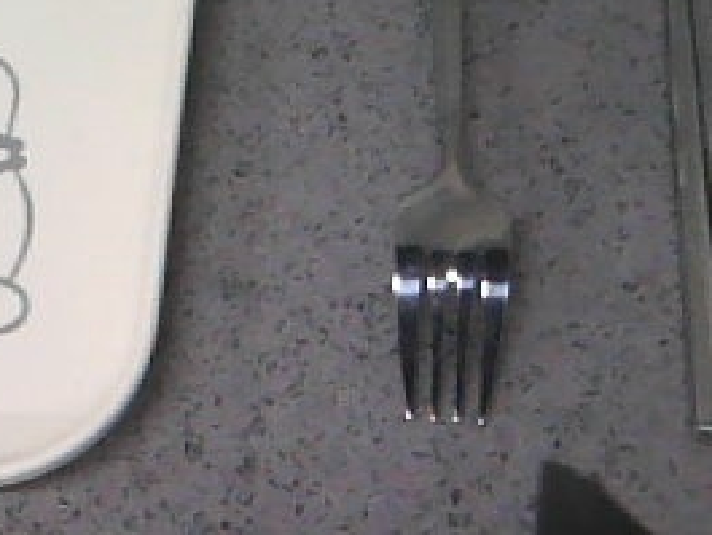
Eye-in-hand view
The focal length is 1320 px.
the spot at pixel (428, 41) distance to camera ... 0.31m
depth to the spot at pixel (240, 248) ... 0.29m
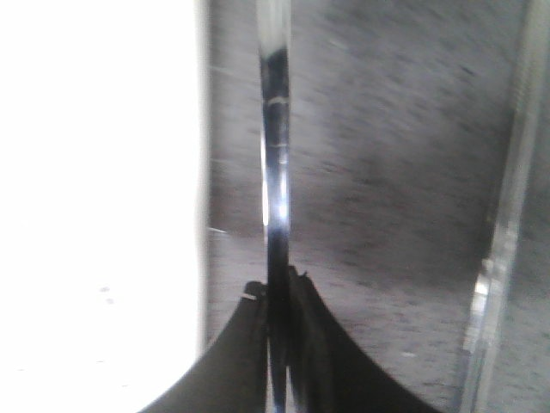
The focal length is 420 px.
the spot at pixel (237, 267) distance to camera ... 0.18m
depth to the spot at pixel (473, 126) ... 0.16m
